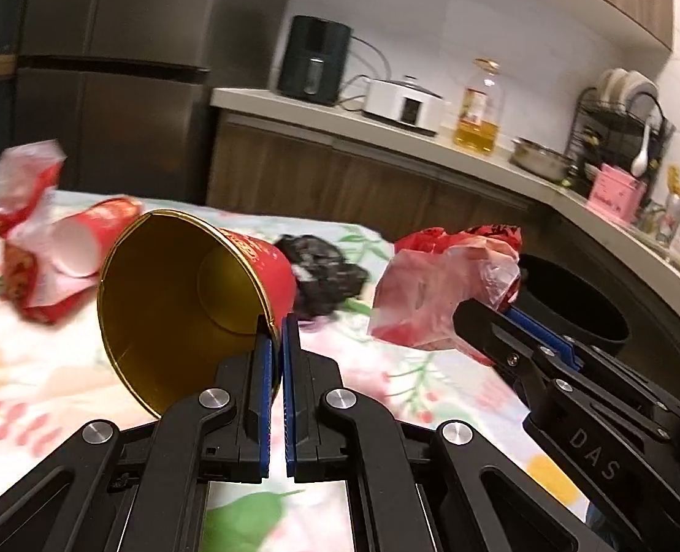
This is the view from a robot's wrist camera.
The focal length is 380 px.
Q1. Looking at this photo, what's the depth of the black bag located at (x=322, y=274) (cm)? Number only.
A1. 34.4

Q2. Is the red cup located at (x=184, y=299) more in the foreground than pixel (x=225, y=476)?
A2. no

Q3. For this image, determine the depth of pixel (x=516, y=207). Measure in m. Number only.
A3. 0.953

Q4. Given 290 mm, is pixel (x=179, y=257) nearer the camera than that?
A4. yes

